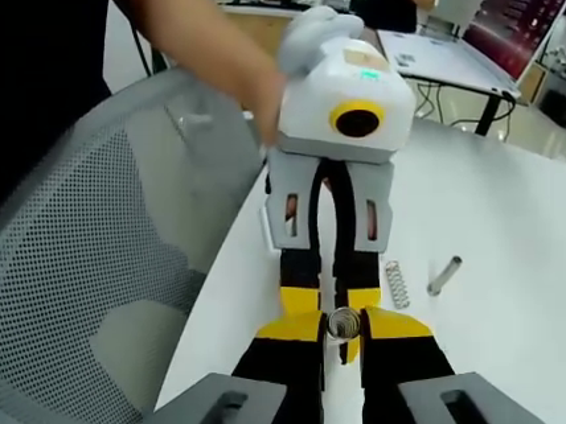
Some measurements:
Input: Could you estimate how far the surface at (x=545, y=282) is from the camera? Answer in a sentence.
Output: The surface at (x=545, y=282) appears at a camera distance of 248 mm.
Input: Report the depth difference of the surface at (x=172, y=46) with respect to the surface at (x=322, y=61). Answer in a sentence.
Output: From the viewpoint, the surface at (x=172, y=46) is farther than the surface at (x=322, y=61) by approximately 85 mm.
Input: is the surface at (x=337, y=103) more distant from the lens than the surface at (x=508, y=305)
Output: no
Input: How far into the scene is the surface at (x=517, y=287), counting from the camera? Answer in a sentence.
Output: By my estimate, the surface at (x=517, y=287) is 252 mm from the camera.
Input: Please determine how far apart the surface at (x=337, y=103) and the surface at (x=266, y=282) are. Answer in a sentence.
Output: The vector from the surface at (x=337, y=103) to the surface at (x=266, y=282) has a length of 199 mm.
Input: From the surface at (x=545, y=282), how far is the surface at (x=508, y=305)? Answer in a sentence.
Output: Measured in 3D, the distance from the surface at (x=545, y=282) to the surface at (x=508, y=305) is 94 mm.
